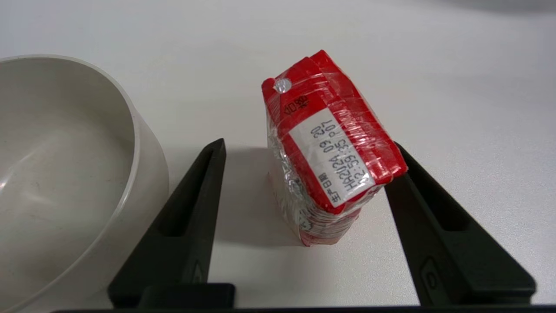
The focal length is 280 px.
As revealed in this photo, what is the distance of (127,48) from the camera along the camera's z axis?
20.8cm

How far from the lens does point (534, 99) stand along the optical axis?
0.19m

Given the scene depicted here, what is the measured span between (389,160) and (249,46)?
6.51 inches

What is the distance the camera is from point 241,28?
0.21m

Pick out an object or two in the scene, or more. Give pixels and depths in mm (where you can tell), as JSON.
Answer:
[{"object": "round beige bowl", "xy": [143, 144]}, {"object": "milk", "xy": [330, 148], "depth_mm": 79}]

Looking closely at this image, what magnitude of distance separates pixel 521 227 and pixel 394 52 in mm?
135

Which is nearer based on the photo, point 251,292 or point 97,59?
point 251,292

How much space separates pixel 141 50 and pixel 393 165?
8.14 inches

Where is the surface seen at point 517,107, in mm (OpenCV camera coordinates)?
(156, -35, 184)

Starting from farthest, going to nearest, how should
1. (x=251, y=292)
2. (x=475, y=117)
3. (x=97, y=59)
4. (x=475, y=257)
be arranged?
(x=97, y=59)
(x=475, y=117)
(x=251, y=292)
(x=475, y=257)

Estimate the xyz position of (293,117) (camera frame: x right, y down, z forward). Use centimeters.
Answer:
(0.3, -1.3, 8.4)

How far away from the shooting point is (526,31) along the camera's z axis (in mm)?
209

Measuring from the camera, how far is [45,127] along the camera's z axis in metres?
0.16

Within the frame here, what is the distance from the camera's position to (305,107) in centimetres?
8.4

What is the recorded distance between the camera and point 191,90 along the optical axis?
19.3 centimetres

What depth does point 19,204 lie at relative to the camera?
0.495 feet

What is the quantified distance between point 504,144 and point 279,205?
146 millimetres

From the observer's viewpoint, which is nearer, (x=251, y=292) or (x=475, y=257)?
(x=475, y=257)
